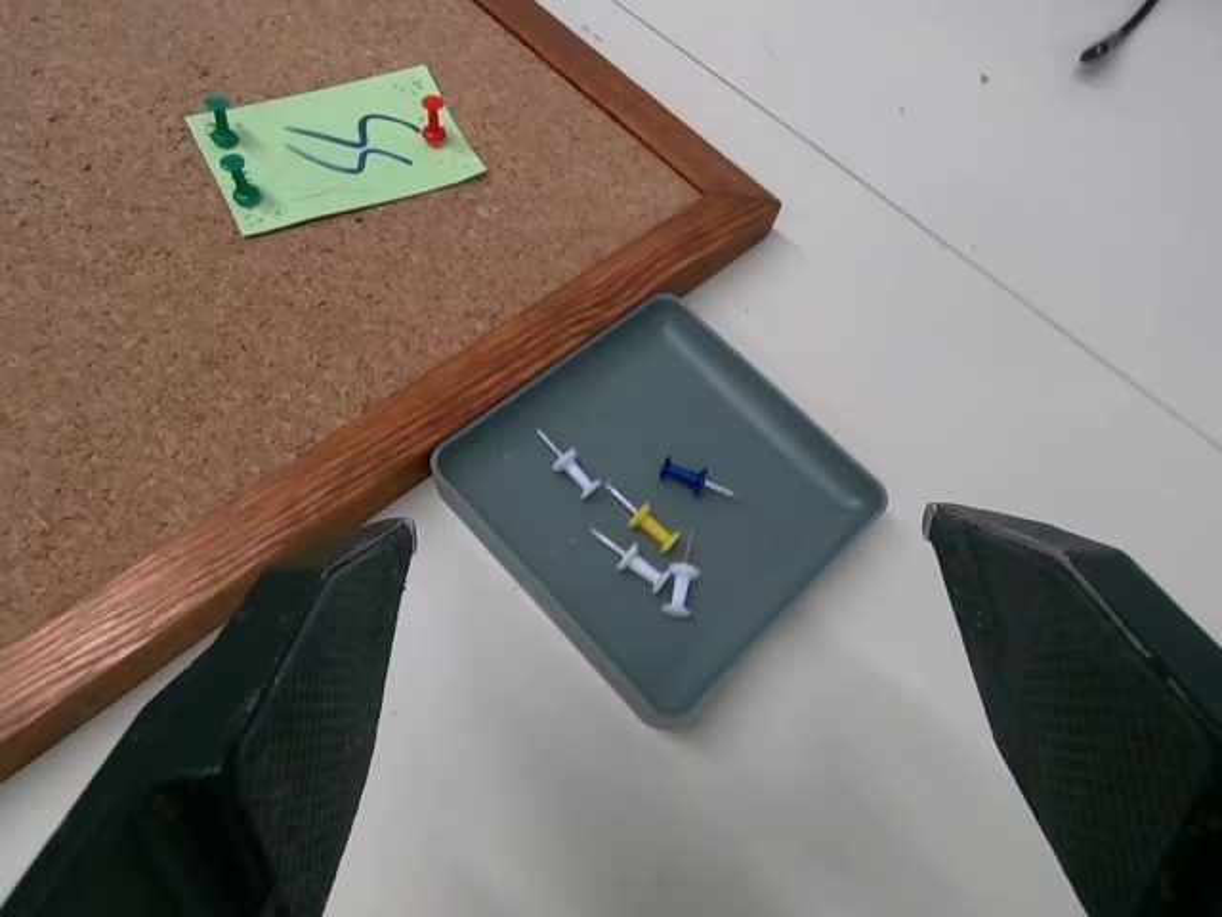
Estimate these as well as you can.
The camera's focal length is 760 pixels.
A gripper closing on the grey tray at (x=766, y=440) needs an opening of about 9.0 centimetres.
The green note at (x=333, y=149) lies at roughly 22.8 centimetres from the camera.
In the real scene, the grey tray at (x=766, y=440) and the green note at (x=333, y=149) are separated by 15.8 centimetres, point to point.
